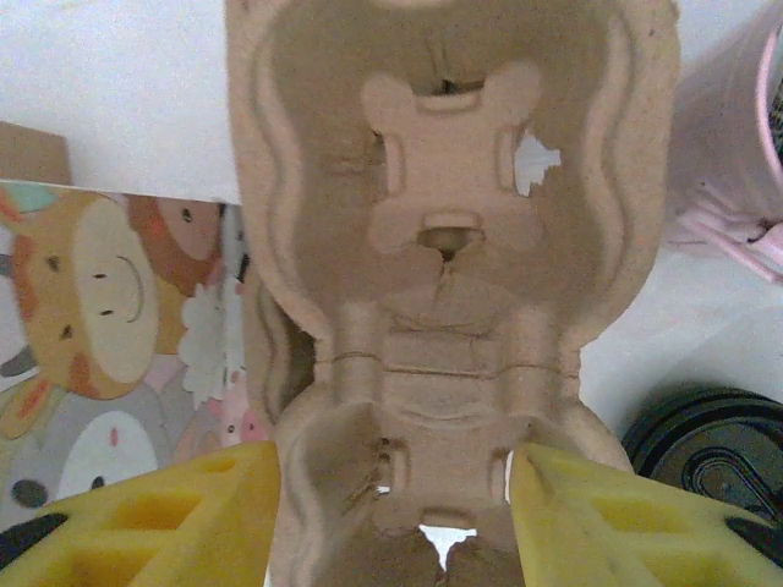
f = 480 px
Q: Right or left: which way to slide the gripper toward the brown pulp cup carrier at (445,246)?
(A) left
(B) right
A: B
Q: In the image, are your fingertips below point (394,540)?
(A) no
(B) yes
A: A
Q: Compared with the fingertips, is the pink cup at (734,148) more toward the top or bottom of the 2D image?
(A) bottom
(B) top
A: B
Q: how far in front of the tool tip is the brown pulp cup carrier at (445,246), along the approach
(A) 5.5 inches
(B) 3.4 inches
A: B
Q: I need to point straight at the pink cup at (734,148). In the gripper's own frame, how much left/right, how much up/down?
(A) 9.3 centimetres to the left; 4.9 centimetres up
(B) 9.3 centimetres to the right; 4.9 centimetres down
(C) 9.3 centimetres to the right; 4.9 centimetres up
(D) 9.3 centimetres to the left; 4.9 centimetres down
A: C
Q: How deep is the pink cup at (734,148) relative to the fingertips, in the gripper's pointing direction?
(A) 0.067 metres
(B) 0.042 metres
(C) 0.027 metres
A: A
